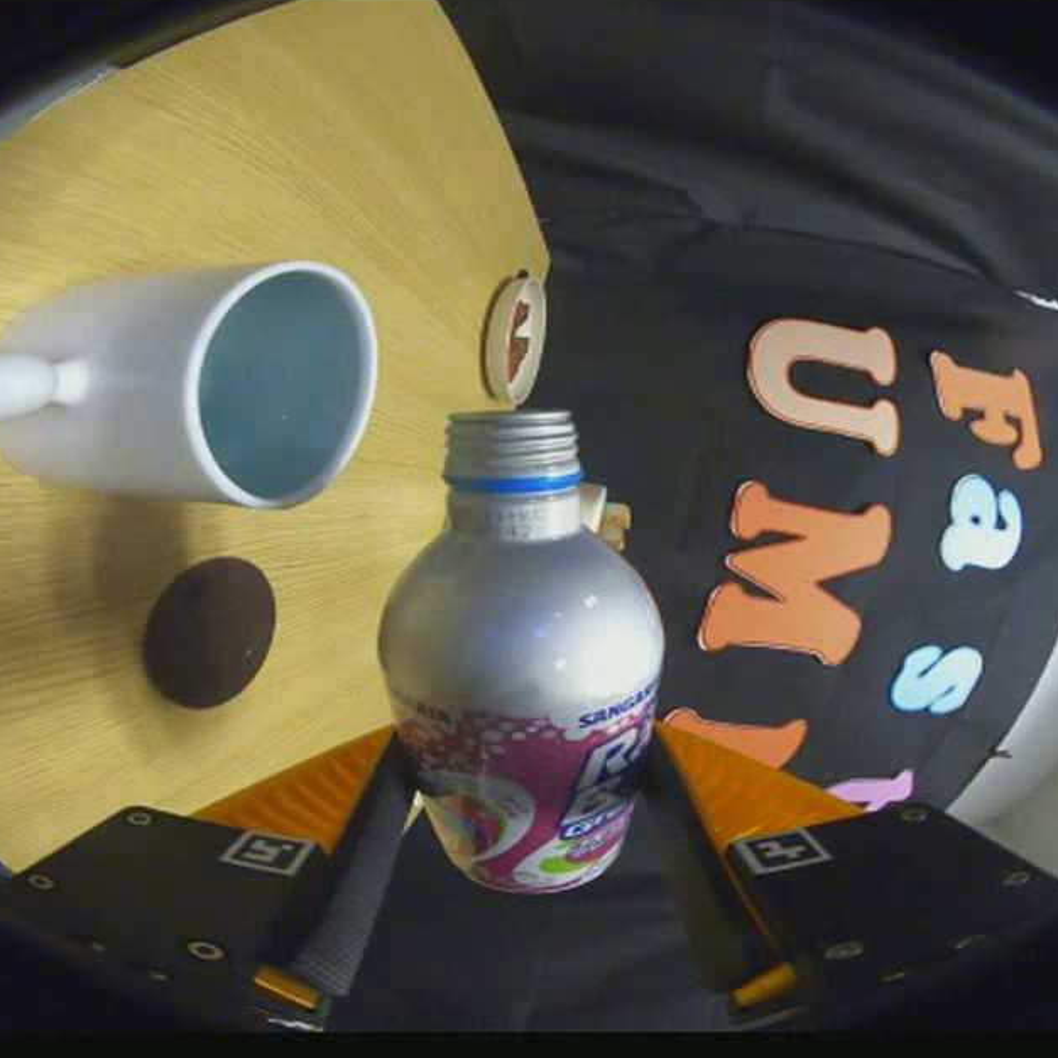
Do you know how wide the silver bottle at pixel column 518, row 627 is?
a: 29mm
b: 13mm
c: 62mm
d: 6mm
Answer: c
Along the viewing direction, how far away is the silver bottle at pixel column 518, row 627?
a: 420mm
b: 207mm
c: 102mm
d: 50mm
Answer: c
